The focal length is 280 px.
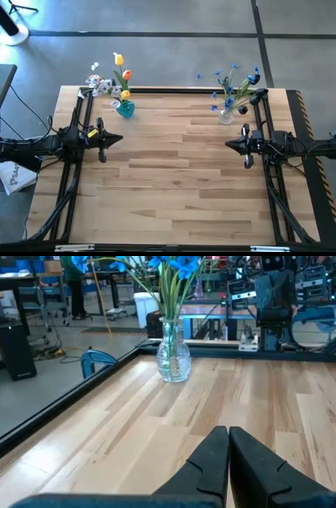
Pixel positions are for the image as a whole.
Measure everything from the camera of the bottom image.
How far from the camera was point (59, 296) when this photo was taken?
17.665 ft

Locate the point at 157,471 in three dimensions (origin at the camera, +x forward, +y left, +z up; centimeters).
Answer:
(35.0, 1.2, -11.2)

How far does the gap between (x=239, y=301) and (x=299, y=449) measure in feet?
1.08

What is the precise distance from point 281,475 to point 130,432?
15.31 inches

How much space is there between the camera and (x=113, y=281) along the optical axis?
5754 millimetres

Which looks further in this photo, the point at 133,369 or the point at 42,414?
the point at 133,369

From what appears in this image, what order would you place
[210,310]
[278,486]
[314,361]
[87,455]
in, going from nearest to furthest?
[278,486]
[87,455]
[314,361]
[210,310]

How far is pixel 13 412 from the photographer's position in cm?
253.6

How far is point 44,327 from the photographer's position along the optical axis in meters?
5.03

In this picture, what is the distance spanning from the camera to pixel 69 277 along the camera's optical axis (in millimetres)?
5408

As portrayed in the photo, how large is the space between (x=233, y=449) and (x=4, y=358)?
3565 millimetres

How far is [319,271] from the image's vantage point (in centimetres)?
48.3

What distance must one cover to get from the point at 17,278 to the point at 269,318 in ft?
13.77

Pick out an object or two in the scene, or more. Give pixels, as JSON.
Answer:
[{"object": "clear vase", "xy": [173, 358]}]

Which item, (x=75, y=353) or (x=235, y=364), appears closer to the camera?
(x=235, y=364)

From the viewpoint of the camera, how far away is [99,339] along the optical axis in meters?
4.37

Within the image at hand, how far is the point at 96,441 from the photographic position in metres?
0.42

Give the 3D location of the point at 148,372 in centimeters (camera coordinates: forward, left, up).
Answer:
(68.7, 4.5, 2.2)
